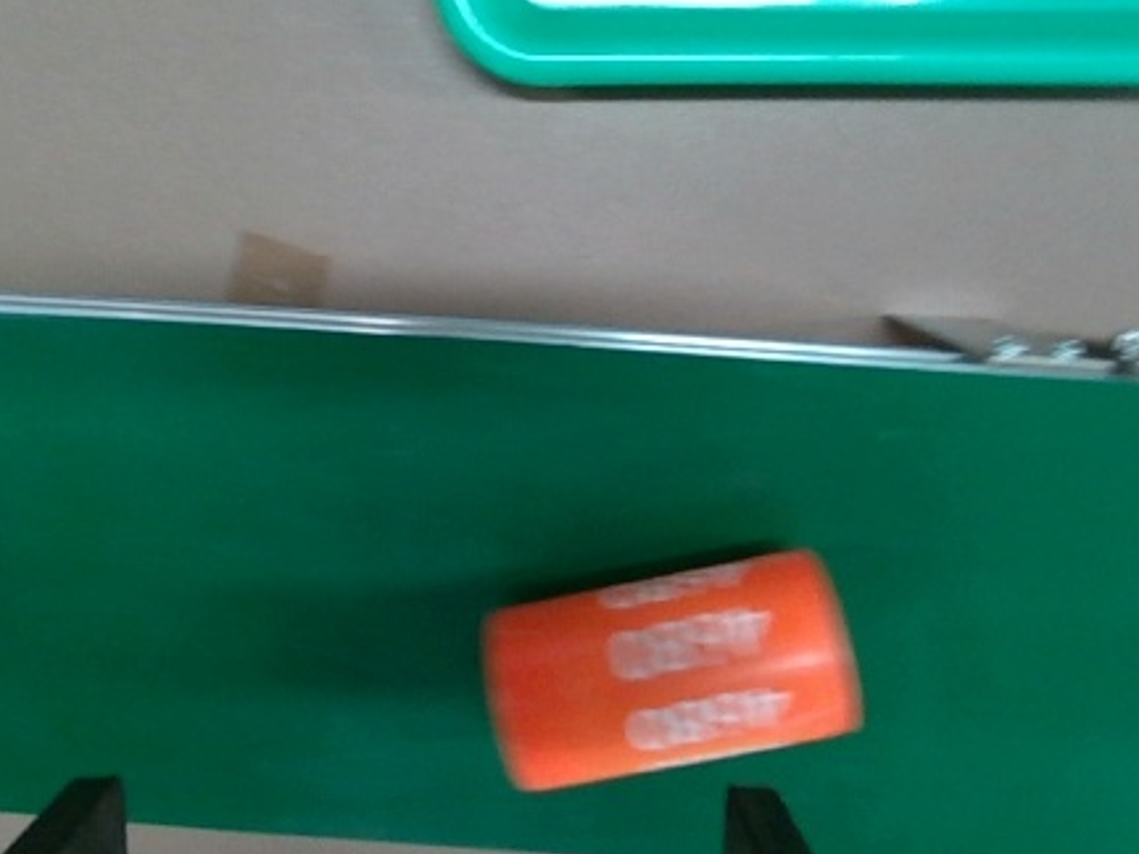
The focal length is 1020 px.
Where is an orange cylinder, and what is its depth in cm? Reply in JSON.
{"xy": [676, 670], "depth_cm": 23.8}
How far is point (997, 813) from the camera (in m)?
0.28
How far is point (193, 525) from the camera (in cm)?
26.9
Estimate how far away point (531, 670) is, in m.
0.24
